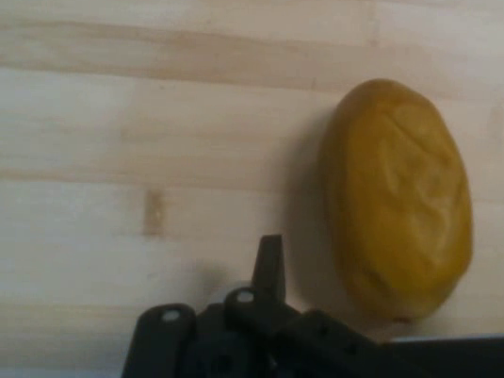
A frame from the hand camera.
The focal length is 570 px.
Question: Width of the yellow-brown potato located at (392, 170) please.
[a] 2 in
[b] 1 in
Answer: [a]

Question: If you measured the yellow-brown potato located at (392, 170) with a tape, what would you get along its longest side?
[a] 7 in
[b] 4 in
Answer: [b]

